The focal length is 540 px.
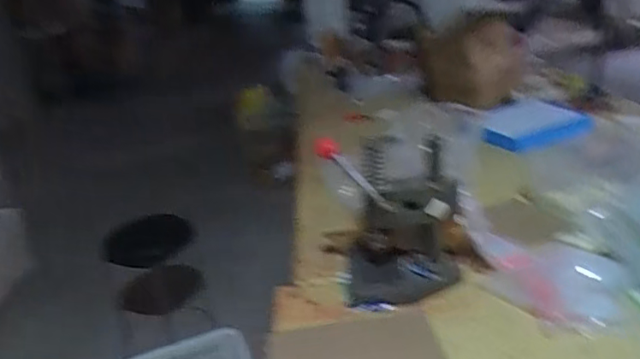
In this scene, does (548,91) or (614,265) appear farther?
(548,91)

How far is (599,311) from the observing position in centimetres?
94.8

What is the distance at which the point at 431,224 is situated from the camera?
1.070 metres

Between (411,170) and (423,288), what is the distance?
0.796ft

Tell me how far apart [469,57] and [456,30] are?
0.226 m

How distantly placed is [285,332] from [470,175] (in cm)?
61.9

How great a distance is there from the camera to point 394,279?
1.086 metres

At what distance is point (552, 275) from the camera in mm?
1050

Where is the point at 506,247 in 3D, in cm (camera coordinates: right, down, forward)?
(38.2, 14.0, 110.5)

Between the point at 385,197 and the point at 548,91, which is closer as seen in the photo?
the point at 385,197

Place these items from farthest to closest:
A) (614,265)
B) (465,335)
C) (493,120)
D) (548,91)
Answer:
(548,91) > (493,120) > (614,265) > (465,335)

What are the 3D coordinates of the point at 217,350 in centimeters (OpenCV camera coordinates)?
(-33.4, 55.8, 175.9)

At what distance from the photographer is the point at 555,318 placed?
94.1cm

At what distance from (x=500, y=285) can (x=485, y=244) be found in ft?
0.283

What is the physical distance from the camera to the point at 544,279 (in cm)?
104.3

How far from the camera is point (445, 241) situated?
1.101 meters

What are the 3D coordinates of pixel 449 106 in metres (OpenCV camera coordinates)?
(0.334, -0.189, 1.387)

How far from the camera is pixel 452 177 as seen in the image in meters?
1.095

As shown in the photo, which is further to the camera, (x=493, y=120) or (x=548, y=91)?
(x=548, y=91)

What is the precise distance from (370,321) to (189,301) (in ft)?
5.924

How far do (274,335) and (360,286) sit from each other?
21.3cm

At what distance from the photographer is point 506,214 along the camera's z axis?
137.3 centimetres

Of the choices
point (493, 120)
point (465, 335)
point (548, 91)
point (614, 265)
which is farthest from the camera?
point (548, 91)
